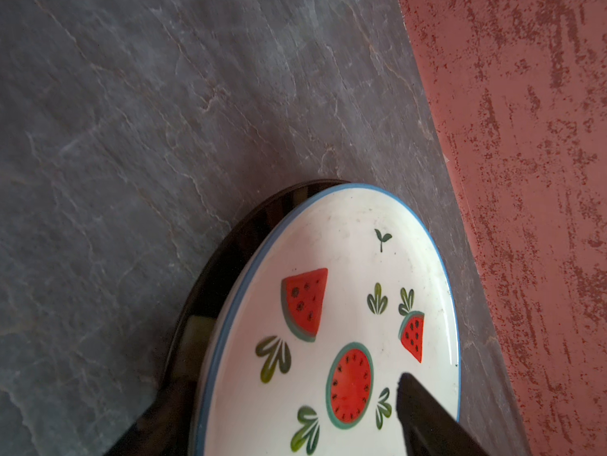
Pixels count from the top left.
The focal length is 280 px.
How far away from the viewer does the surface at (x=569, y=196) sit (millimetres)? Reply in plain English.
The distance from the camera to the surface at (x=569, y=196) comes out to 312 mm.

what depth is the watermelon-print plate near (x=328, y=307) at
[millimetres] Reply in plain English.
Measured from the camera, the watermelon-print plate near (x=328, y=307) is 147 mm away.

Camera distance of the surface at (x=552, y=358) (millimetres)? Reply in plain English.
The distance from the camera to the surface at (x=552, y=358) comes out to 389 mm.

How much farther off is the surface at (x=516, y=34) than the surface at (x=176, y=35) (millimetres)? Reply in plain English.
The range offset of the surface at (x=516, y=34) beyond the surface at (x=176, y=35) is 148 mm.

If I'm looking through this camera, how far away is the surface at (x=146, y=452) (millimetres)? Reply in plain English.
The depth of the surface at (x=146, y=452) is 65 mm.

